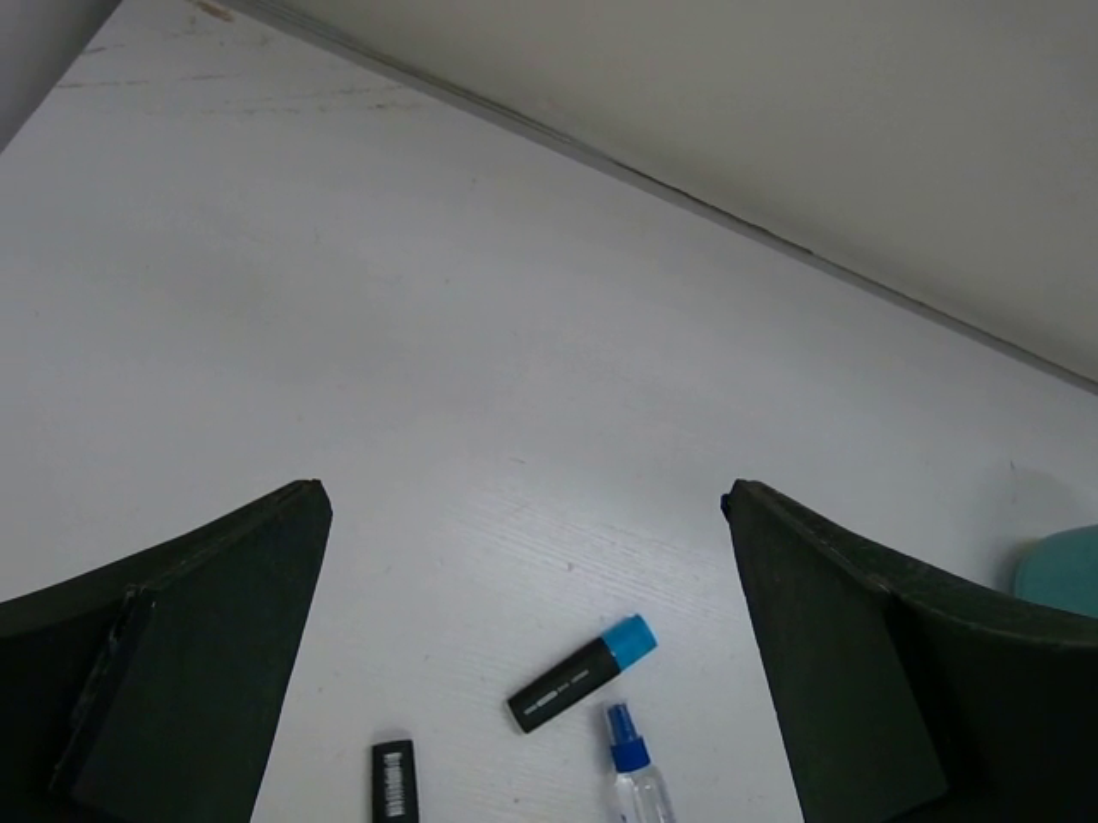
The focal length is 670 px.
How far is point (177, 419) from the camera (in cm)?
42.5
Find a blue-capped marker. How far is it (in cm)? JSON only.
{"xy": [627, 642], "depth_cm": 44.3}
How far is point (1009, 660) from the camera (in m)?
0.059
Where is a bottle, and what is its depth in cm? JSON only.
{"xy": [642, 798], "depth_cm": 41.3}
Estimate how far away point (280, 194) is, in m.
0.493
